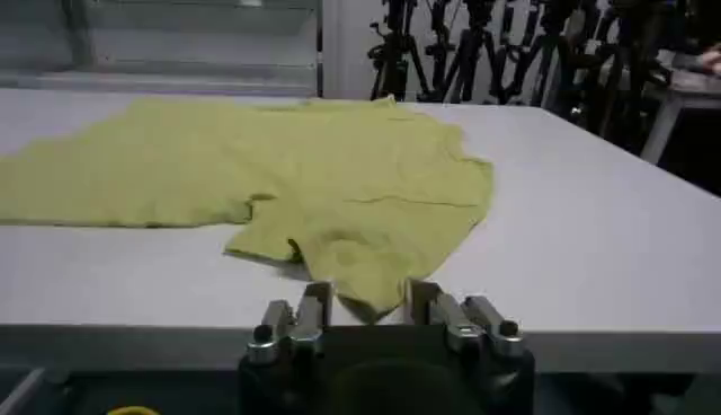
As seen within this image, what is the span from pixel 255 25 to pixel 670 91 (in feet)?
4.900

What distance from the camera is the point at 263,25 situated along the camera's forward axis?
1.417 metres

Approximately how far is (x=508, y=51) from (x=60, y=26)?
62.87 inches

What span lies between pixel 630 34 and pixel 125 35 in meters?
1.665

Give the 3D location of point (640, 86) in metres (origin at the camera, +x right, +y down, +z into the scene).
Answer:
(0.895, -0.416, 1.199)

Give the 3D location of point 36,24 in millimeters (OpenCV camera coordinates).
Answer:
(-1067, -617, 1204)

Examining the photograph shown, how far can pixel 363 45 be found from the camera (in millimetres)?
1611

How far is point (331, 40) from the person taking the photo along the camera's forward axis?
1.594 m

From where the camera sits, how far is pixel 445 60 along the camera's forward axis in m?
1.283

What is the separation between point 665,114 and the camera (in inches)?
49.51

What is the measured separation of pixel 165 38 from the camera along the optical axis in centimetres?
118.8

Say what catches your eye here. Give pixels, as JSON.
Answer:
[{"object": "bunched sleeve", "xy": [361, 254]}]

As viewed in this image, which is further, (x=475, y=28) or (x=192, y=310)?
(x=475, y=28)

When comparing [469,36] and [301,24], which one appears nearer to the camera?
[469,36]

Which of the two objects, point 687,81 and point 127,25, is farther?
point 127,25

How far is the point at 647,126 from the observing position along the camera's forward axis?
1382 mm

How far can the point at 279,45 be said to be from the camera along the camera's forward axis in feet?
3.838

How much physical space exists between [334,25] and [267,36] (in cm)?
38.6
